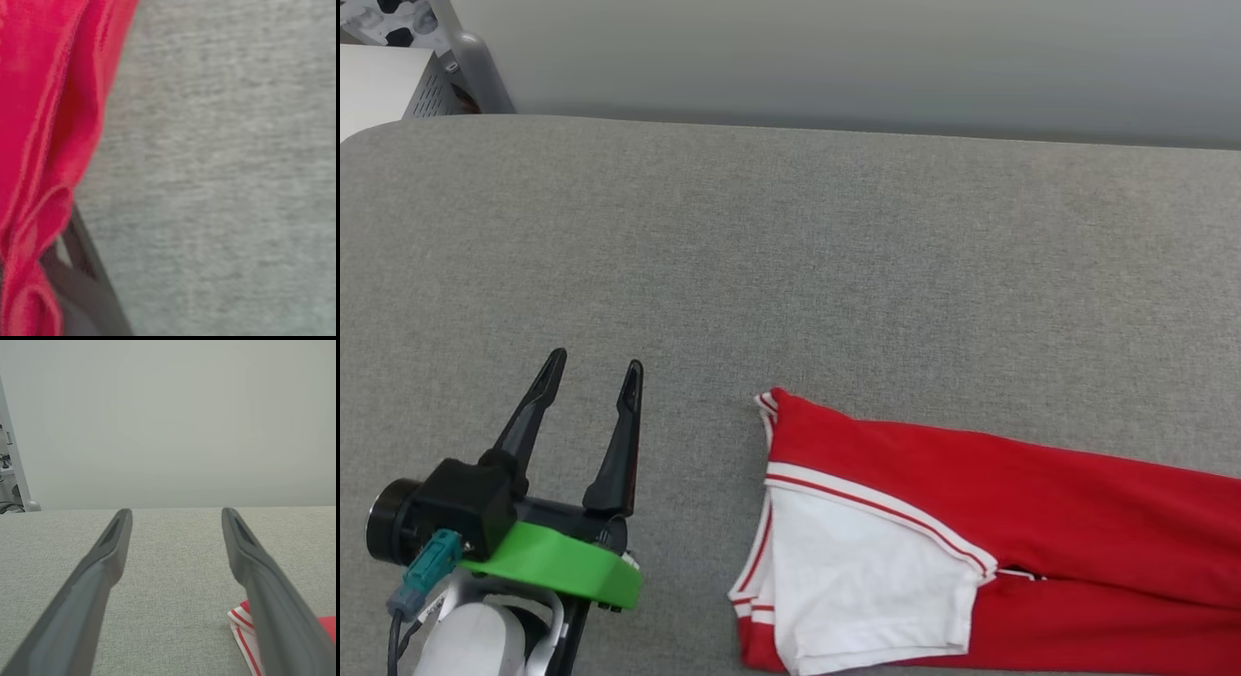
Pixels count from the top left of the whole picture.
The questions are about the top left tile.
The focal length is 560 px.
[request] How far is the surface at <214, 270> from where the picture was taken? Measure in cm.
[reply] Roughly 11.1 cm
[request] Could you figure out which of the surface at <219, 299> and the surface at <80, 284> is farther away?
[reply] The surface at <219, 299>
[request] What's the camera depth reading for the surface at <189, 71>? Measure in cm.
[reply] Roughly 10.9 cm
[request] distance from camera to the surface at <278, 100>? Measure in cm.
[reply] Roughly 11.2 cm
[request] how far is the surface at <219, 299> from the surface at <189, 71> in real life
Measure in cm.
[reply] Roughly 4.2 cm
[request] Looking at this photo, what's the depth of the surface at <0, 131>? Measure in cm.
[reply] Roughly 9.3 cm
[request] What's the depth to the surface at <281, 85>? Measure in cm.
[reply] Roughly 11.2 cm
